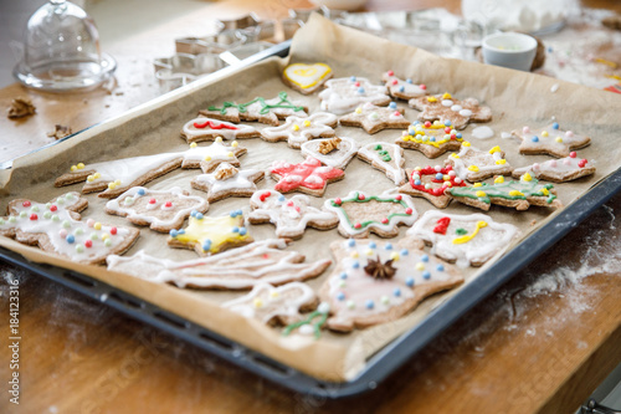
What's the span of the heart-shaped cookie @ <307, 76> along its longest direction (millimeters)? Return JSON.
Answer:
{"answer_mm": 43}
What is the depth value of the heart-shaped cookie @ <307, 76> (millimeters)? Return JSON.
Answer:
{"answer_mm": 956}
